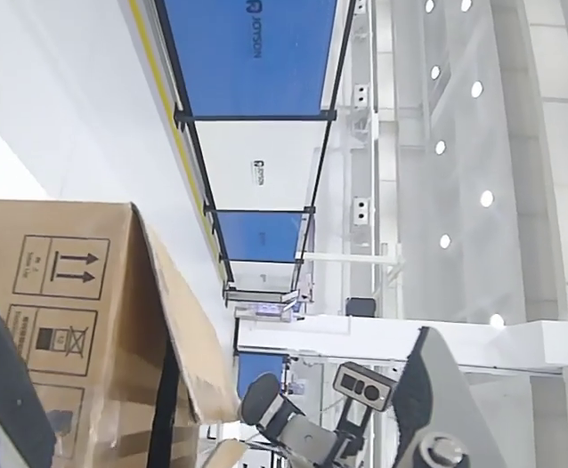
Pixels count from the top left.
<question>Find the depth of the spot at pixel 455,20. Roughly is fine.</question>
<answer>330 in.</answer>
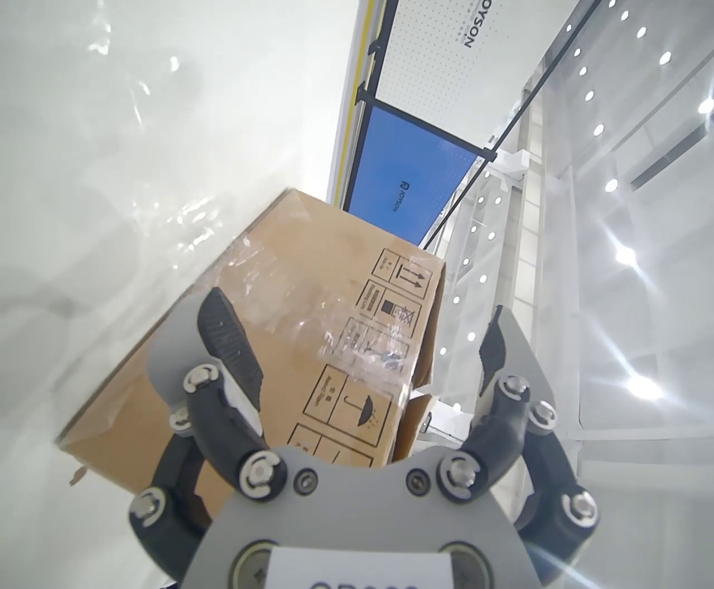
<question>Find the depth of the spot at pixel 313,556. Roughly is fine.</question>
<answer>2 in.</answer>
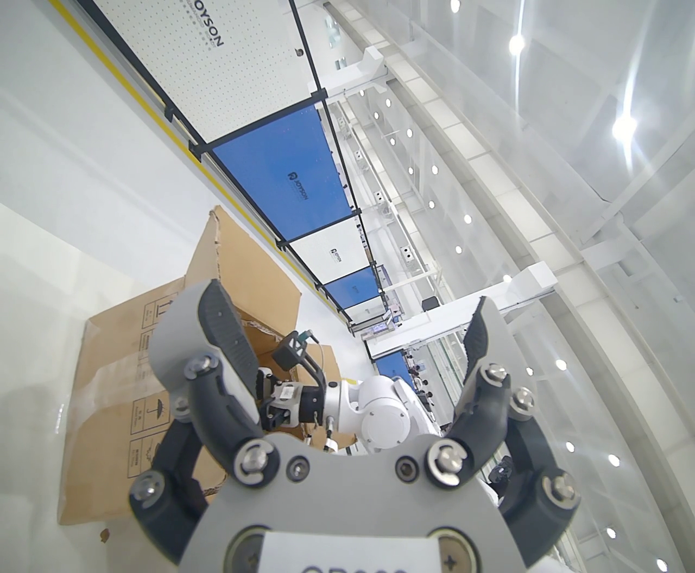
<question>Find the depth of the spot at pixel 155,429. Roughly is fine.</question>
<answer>9 in.</answer>
